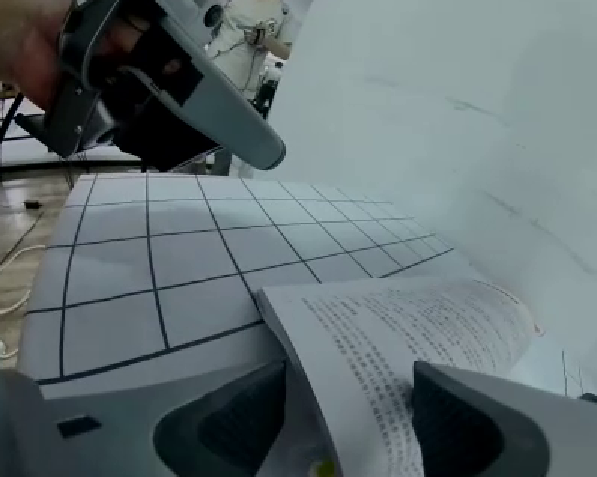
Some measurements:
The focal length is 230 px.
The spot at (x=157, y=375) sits 11.4 centimetres from the camera.
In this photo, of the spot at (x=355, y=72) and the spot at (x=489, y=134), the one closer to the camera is the spot at (x=489, y=134).
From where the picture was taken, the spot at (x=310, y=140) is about 88.0 centimetres away.
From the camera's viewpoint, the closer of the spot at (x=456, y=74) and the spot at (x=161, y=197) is the spot at (x=161, y=197).
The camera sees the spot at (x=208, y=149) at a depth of 15.3 centimetres.
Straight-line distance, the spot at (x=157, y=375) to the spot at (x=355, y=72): 89.0 centimetres.
